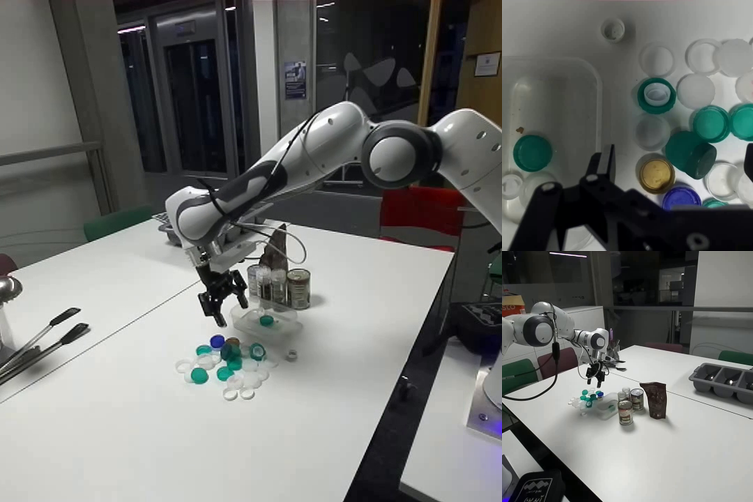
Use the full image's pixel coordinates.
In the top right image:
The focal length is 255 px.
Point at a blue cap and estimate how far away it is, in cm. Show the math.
Position in the image: (681, 196)
Edge pixels: (663, 199), (698, 195)
Apparent size = √((698 − 663)² + (199 − 195)²) = 35 px
Real size ≈ 3.7 cm
Depth = focal length × real size ÷ apparent size = 255 × 3.7 ÷ 35 = 27.0 cm
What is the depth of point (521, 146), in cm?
27.1
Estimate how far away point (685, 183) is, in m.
0.276
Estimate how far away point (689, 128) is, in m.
0.278
